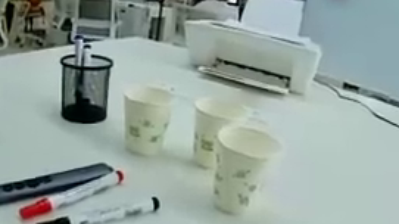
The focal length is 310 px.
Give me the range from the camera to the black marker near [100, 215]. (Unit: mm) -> 287 mm from the camera.
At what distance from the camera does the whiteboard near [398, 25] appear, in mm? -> Roughly 955 mm from the viewpoint.
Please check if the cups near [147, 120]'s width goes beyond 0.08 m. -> no
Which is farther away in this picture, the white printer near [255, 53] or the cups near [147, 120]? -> The more distant is the white printer.
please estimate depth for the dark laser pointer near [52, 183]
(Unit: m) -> The depth is 0.32 m.
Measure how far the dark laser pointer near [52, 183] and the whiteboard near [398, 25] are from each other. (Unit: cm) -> 125 cm
